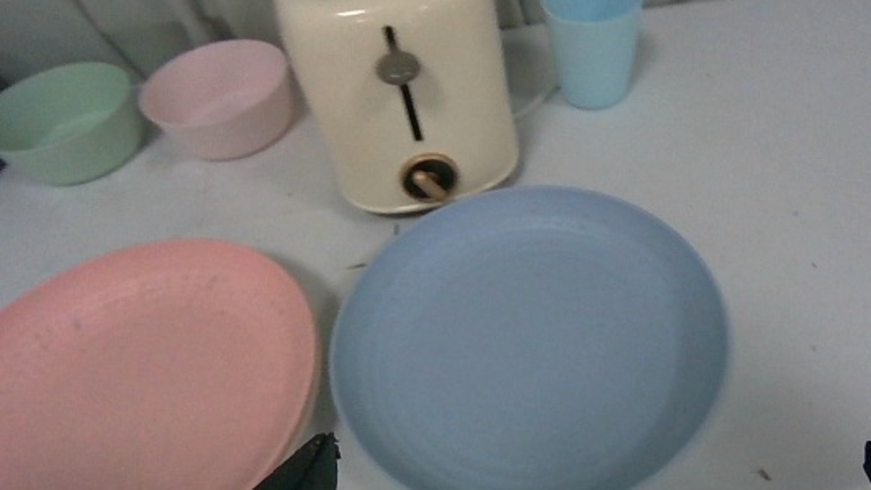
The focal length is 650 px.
Operator: whats the distance gripper tips -> the blue plate at column 528, row 351
Robot: It's 286 mm.
Operator: Where's the cream toaster at column 395, row 54 relative to the claw, left or right?
Robot: Left, judging by the image.
Operator: For alignment with the cream toaster at column 395, row 54, how much vertical motion in the tool frame does the gripper need?
Robot: Just 3 mm up.
Operator: How deep is the cream toaster at column 395, row 54 relative to the fingertips, in the gripper's pointing direction?
Robot: Around 301 mm forward.
